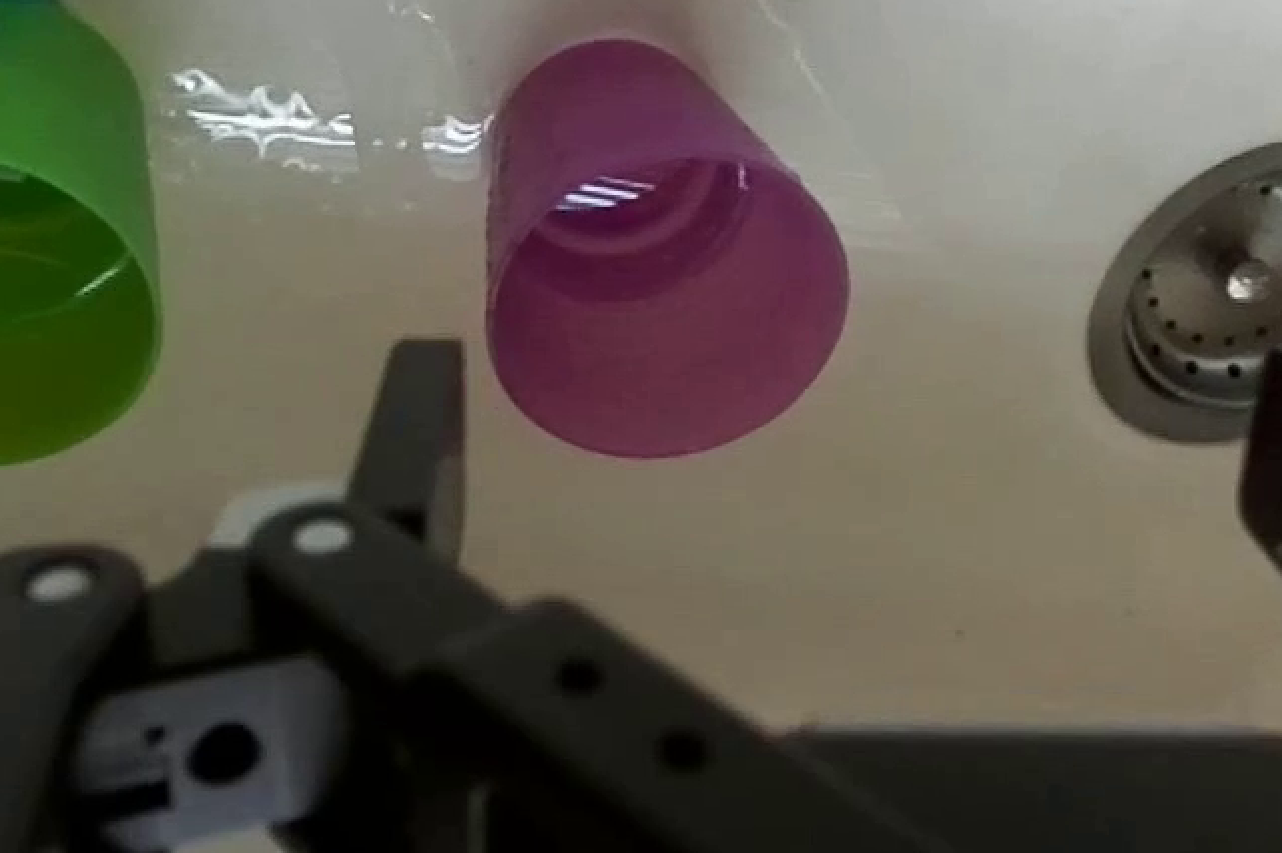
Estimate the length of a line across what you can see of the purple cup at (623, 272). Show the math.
Real size ~ 7.3 cm
Endpoints: (503, 387), (760, 142)
Size in the image = sqrt((760 - 503)**2 + (387 - 142)**2) = 355 px
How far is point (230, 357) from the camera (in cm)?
39.3
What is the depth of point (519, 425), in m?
0.420
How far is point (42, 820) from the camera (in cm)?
8.5
